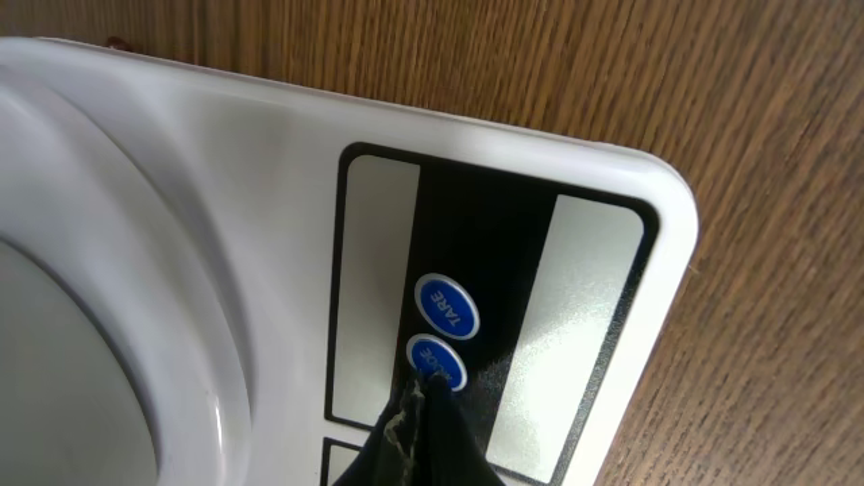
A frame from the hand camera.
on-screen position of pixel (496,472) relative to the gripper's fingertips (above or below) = below
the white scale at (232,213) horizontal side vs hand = left
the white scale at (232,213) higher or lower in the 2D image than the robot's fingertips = higher
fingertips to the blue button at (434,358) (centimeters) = 1
